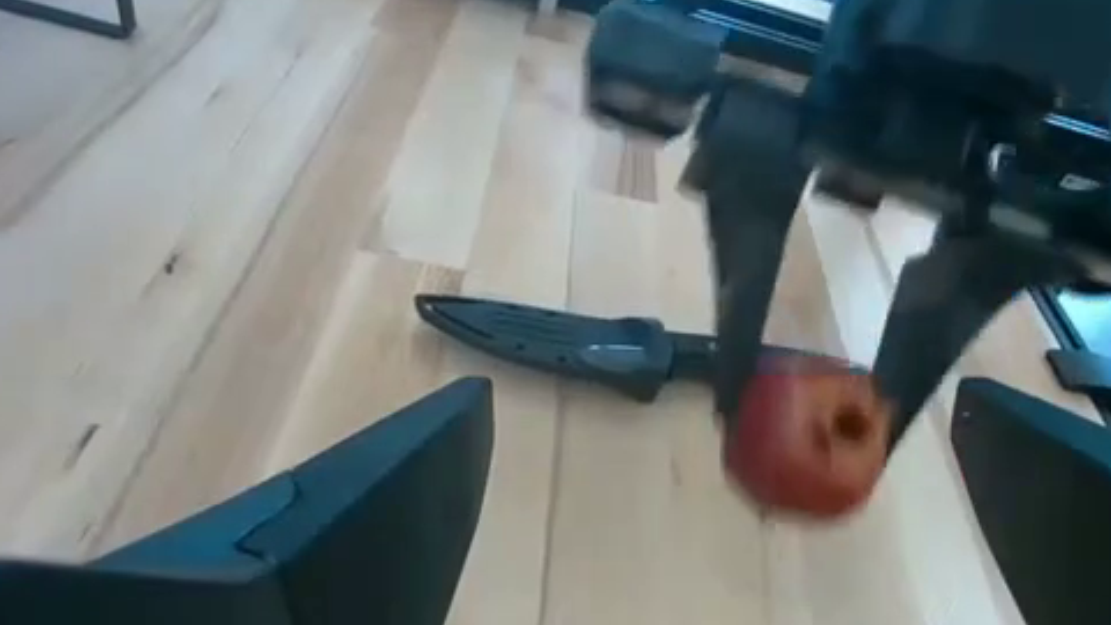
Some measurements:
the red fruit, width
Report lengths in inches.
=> 1.6
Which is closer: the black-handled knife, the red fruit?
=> red fruit
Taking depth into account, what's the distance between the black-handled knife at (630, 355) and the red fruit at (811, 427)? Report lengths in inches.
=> 4.4
